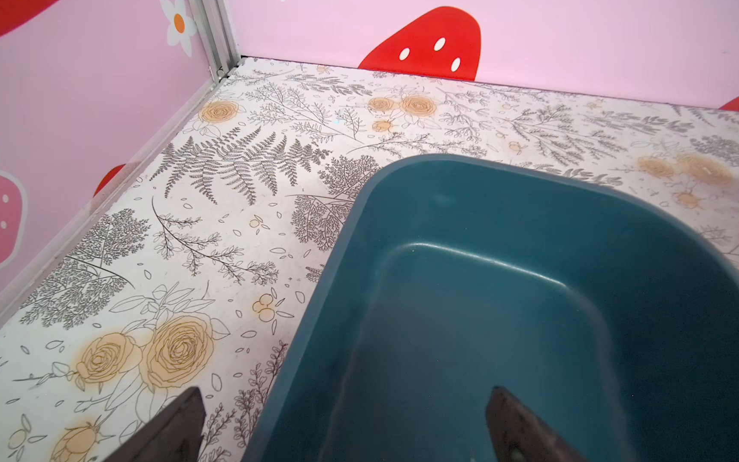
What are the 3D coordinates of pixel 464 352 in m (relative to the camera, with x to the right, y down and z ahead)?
(0.053, 0.064, 0.166)

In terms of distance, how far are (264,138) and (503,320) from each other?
0.826 feet

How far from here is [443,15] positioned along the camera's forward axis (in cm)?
35.8

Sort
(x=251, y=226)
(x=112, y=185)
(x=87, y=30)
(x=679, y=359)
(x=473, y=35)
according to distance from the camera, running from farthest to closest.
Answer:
1. (x=473, y=35)
2. (x=112, y=185)
3. (x=87, y=30)
4. (x=251, y=226)
5. (x=679, y=359)

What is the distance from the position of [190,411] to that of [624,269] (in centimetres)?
20.6

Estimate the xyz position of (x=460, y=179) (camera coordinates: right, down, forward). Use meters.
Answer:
(0.051, -0.027, 0.170)

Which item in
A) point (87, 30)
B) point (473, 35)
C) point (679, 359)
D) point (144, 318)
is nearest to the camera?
point (679, 359)

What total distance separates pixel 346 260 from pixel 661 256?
151mm

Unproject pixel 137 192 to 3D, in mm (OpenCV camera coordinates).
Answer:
(-196, -30, 229)

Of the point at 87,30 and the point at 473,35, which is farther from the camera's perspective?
the point at 473,35

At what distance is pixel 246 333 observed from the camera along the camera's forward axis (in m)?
0.167

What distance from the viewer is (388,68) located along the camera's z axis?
0.407 meters

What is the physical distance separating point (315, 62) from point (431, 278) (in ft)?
1.184

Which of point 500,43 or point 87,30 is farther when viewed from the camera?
point 500,43

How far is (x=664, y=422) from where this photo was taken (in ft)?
0.444

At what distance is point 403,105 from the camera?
0.326 metres

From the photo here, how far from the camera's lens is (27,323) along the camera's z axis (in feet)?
0.528

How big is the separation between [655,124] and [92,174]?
1.867 feet

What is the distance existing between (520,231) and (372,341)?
0.108m

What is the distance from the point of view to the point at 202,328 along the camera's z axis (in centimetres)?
16.6

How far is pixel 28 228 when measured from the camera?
0.216 meters

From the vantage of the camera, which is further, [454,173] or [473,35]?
[473,35]

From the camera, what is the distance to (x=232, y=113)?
30.4 cm
